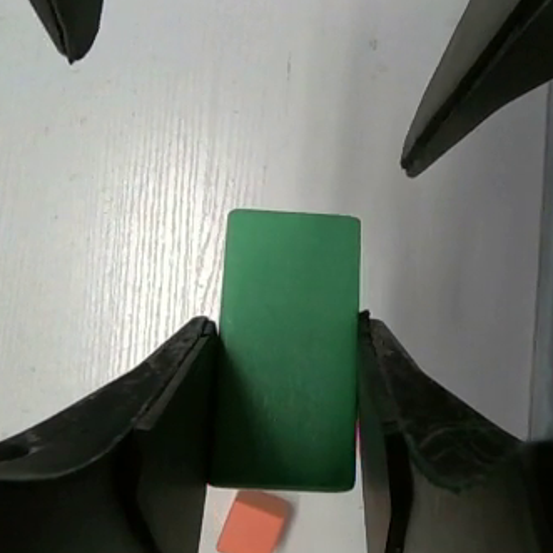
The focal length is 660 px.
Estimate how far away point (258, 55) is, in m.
0.394
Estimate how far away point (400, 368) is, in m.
0.110
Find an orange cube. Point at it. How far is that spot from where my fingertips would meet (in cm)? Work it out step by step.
Where the fingertips would meet: pixel (287, 334), depth ≈ 14.9 cm
Orange cube: pixel (253, 528), depth ≈ 34.8 cm
Ahead = object depth - fingertip depth = 34.8 - 14.9 = 19.9 cm
Right of the fingertips ≈ -2.6 cm
Down from the fingertips ≈ 12.6 cm
Distance = √(ahead² + right² + down²) = √(19.9² + (-2.6)² + 12.6²) = 23.7 cm
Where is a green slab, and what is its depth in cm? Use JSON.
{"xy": [286, 355], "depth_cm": 13.5}
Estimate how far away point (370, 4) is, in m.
0.396
